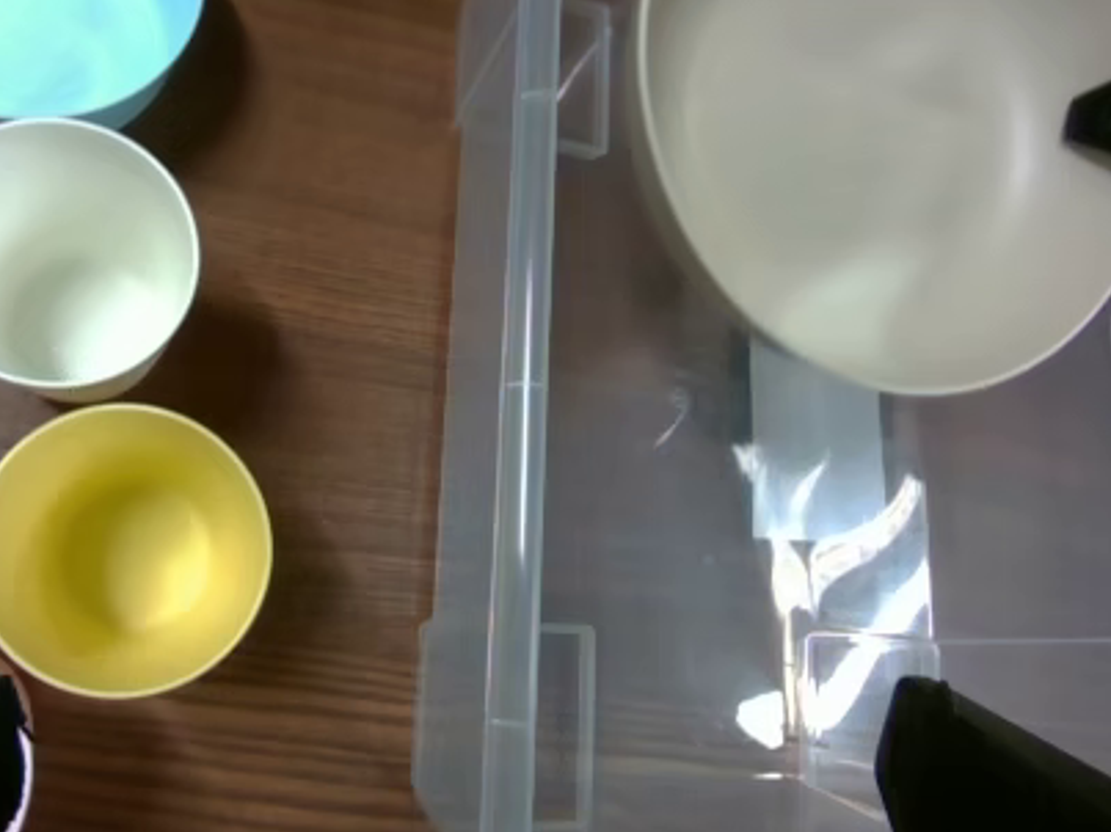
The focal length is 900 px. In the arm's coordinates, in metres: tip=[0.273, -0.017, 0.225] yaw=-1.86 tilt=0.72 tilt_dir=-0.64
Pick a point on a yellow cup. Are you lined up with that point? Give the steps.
Yellow cup: at (119, 527)
Going straight down, the gripper lands at: (258, 631)
Offset right in the image ~ -0.049 m
Offset up in the image ~ 0.035 m
Image right, in the arm's axes = (cos(yaw), sin(yaw)) = (cos(-1.86), sin(-1.86)) = (-0.285, -0.958)
Image up, in the arm's axes = (-sin(yaw), cos(yaw)) = (0.958, -0.285)
Move = offset right * image right + offset up * image up = -0.049 * (-0.285, -0.958) + 0.035 * (0.958, -0.285) = (0.047, 0.037) m
Target = tip + move = (0.273, -0.017) + (0.047, 0.037) = (0.320, 0.020) m
Distance to move = sqrt(0.047**2 + 0.037**2) = 0.060 m
Lined up (within 0.02 m)? 0.060 >= 0.02, so no
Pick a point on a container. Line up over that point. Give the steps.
Container: at (751, 538)
Going straight down, the gripper lands at: (258, 631)
Offset right in the image ~ 0.207 m
Offset up in the image ~ 0.039 m
Image right, in the arm's axes = (cos(yaw), sin(yaw)) = (cos(-1.86), sin(-1.86)) = (-0.285, -0.958)
Image up, in the arm's axes = (-sin(yaw), cos(yaw)) = (0.958, -0.285)
Move = offset right * image right + offset up * image up = 0.207 * (-0.285, -0.958) + 0.039 * (0.958, -0.285) = (-0.022, -0.209) m
Target = tip + move = (0.273, -0.017) + (-0.022, -0.209) = (0.251, -0.226) m
Distance to move = sqrt((-0.022)**2 + (-0.209)**2) = 0.210 m
Lined up before the move (within 0.02 m)? 0.210 >= 0.02, so no
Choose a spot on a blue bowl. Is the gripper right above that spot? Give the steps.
Blue bowl: at (23, 6)
Going straight down, the gripper lands at: (258, 631)
Offset right in the image ~ -0.100 m
Offset up in the image ~ 0.229 m
Image right, in the arm's axes = (cos(yaw), sin(yaw)) = (cos(-1.86), sin(-1.86)) = (-0.285, -0.958)
Image up, in the arm's axes = (-sin(yaw), cos(yaw)) = (0.958, -0.285)
Move = offset right * image right + offset up * image up = -0.100 * (-0.285, -0.958) + 0.229 * (0.958, -0.285) = (0.248, 0.031) m
Target = tip + move = (0.273, -0.017) + (0.248, 0.031) = (0.521, 0.014) m
Distance to move = sqrt(0.248**2 + 0.031**2) = 0.250 m
Lined up (within 0.02 m)? 0.250 >= 0.02, so no
